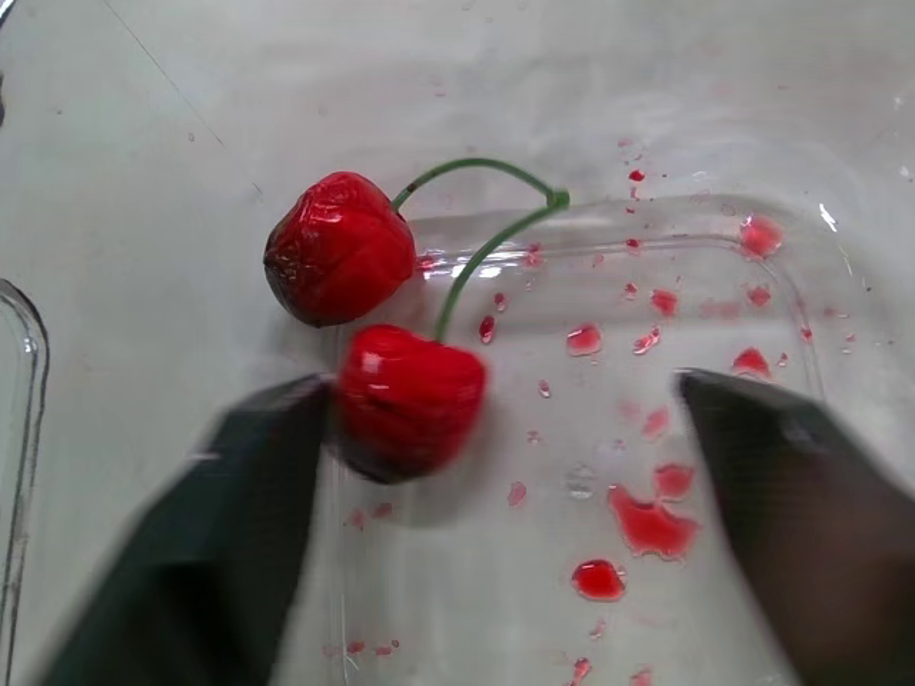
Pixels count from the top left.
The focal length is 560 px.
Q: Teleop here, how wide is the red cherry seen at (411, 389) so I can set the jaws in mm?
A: 26 millimetres
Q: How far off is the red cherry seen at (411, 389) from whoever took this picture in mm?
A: 101 millimetres
